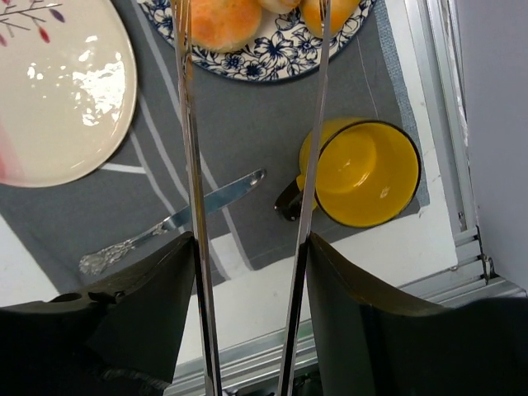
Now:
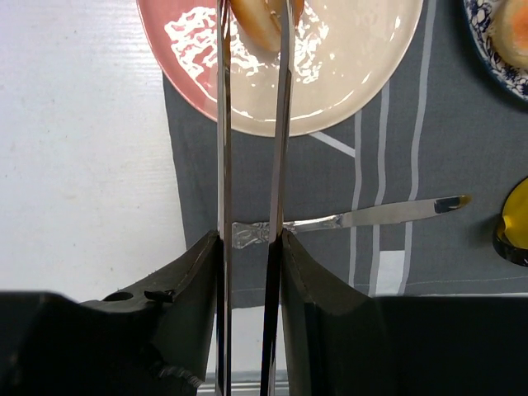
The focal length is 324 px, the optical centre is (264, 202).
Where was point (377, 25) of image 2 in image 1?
[106, 64]
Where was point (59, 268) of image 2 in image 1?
out of view
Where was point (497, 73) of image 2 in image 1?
[216, 67]
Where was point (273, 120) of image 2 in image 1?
[64, 167]
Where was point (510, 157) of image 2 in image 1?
[282, 125]
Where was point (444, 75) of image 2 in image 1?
[186, 80]
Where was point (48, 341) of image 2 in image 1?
on the gripper
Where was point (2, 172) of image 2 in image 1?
out of view
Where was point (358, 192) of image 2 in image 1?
[166, 199]
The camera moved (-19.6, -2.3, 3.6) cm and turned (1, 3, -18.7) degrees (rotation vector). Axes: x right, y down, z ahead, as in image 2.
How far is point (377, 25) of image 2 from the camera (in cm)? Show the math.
In image 1: (106, 64)
Lens distortion: small
With the camera's turn undone = (106, 64) rotated by (-1, -3, 18.7) degrees = (139, 21)
Disparity in x = 139 - 377 = -238 px
Pixels from centre = 139 - 264 = -125 px
Depth = (focal length × move right - pixels from centre × move ahead) / disparity = (324 × (-19.6) - (-125) × 3.6) / (-238) = (-6350.4 - (-450)) / (-238) = -5900.4 / (-238) = 24.8 cm
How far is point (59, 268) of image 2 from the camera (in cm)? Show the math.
In image 1: out of view, so can't triangulate
Depth ≈ 31.4 cm
